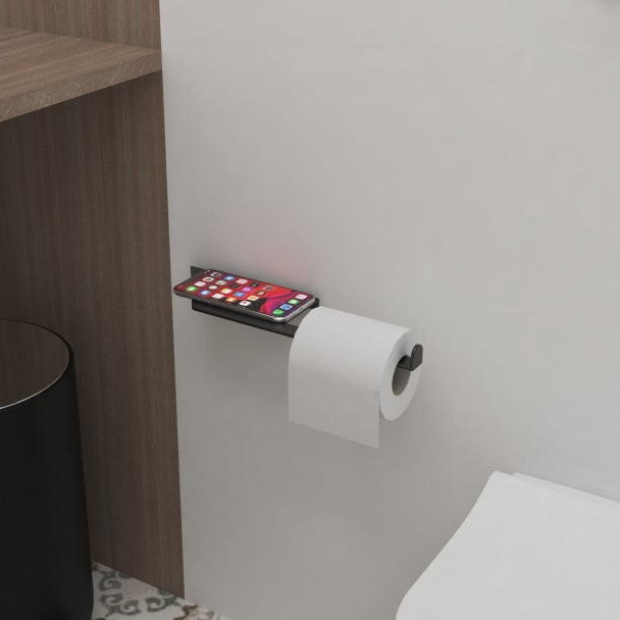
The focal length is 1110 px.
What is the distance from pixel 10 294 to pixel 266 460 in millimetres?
541

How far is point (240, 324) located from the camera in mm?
1672

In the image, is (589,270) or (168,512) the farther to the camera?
(168,512)

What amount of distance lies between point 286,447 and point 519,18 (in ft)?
2.44

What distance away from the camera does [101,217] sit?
173 cm

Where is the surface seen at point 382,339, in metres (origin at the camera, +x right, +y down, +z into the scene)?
(0.09, 0.04, 1.44)

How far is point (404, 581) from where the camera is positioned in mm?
1696

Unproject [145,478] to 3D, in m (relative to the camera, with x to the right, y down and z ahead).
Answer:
(-0.28, 0.29, 1.91)

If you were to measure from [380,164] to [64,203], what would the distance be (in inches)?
22.1

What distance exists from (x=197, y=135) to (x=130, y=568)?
85cm

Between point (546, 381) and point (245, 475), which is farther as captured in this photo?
point (245, 475)

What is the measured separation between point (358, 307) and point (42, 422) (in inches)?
19.3

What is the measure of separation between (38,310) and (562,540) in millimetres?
978

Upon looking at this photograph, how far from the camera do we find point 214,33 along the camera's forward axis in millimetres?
1521

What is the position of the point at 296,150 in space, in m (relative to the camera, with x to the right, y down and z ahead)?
(-0.02, -0.22, 1.52)

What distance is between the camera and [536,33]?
1.29 metres

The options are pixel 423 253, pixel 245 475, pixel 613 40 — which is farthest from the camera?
pixel 245 475

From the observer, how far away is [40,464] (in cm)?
164

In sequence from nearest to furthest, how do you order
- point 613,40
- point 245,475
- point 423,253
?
point 613,40, point 423,253, point 245,475

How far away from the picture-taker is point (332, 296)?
158 centimetres

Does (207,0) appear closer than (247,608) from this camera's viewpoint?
Yes

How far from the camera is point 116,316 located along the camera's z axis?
5.89 ft

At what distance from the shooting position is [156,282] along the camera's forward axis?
1.72 metres
